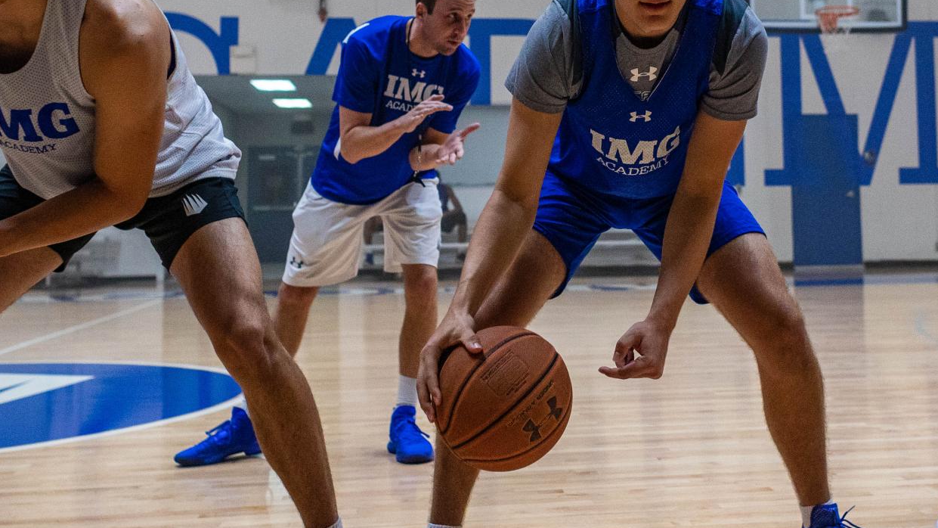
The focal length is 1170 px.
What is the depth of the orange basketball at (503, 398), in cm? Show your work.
Edge pixels: (503, 326), (503, 471)
Real span ≈ 28.0 cm
Span in pixels = 471 − 326 = 145 px
Depth = focal length × real span / span in pixels = 1170 × 28.0 / 145 = 225.9 cm
